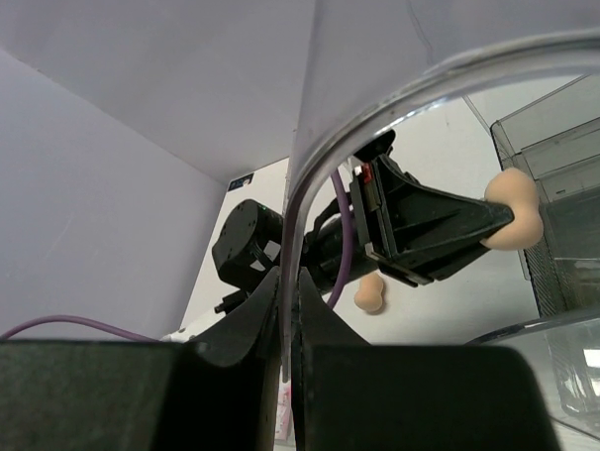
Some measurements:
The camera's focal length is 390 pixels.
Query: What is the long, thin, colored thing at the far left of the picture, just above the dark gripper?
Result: It is a purple cable.
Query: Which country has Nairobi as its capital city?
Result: Kenya
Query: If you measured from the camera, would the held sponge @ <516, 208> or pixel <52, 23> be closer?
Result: The held sponge @ <516, 208>.
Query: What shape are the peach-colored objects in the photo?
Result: Rounded, with a narrower waist
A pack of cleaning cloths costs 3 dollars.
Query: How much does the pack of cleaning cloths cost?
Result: 3 dollars
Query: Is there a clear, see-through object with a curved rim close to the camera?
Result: Yes, a clear object with a curved rim is close to the camera.
